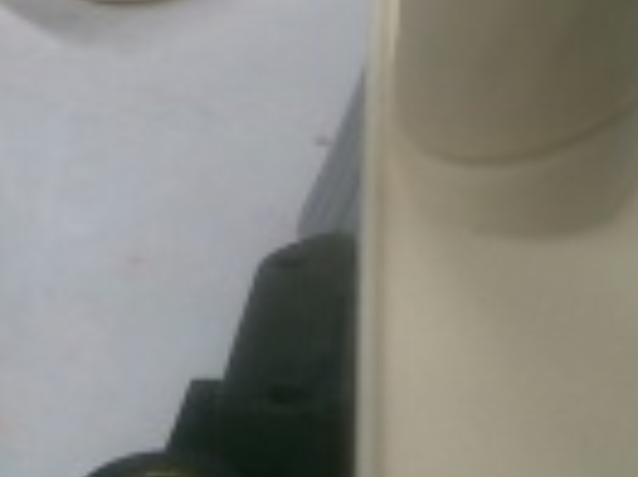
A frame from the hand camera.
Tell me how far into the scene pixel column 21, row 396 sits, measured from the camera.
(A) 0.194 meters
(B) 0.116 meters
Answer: A
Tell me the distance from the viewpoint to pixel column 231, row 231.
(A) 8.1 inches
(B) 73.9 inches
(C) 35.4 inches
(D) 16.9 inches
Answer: A
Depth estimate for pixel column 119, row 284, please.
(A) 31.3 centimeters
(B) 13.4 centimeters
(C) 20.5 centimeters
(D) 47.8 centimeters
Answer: C
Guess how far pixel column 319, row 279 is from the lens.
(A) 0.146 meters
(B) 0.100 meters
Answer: B
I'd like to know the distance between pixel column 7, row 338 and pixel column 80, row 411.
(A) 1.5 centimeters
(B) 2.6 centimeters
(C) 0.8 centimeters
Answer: B
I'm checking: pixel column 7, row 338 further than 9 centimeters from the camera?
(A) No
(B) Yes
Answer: B
